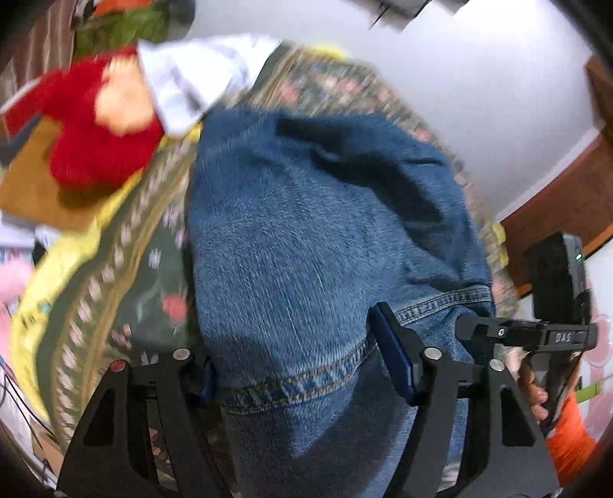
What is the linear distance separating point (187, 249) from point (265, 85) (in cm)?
39.2

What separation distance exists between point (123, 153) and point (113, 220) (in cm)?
12.4

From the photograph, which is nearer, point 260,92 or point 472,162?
point 260,92

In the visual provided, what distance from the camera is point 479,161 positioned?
4.647ft

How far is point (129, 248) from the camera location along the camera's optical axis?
15.6cm

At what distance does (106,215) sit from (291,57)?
56.2 cm

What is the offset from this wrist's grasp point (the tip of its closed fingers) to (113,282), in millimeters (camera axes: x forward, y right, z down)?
(1, -146, -7)

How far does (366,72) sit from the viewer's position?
0.535 meters

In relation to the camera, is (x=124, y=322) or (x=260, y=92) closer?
(x=124, y=322)

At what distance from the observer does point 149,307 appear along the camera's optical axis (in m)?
0.138

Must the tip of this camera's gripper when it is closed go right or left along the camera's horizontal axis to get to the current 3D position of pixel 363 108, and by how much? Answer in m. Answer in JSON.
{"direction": "right", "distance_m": 0.136}

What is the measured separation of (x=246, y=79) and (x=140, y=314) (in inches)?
19.20

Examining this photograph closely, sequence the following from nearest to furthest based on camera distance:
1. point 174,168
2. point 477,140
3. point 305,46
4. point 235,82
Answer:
point 174,168
point 235,82
point 305,46
point 477,140

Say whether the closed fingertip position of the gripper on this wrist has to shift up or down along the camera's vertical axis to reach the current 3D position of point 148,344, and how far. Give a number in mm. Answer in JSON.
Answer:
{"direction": "down", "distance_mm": 34}

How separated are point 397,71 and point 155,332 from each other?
1.540 meters

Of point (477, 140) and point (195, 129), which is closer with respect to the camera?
point (195, 129)

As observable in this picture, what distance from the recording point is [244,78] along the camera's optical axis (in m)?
0.396

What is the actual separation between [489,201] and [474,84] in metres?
1.218

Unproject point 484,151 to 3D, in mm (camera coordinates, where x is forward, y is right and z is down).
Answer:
(1332, 1371, -735)

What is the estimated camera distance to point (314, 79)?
0.451 meters

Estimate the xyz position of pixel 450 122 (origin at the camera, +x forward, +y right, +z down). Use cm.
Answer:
(122.3, 97.9, -84.6)

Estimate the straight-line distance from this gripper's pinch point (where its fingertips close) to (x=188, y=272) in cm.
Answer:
10.1

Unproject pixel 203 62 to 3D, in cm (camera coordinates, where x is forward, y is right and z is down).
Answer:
(32.0, -20.2, -35.8)

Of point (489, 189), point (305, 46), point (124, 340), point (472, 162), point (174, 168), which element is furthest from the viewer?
point (489, 189)

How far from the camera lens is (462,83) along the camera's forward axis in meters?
0.957

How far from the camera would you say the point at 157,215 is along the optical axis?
17.6 cm

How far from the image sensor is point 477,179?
5.122 feet
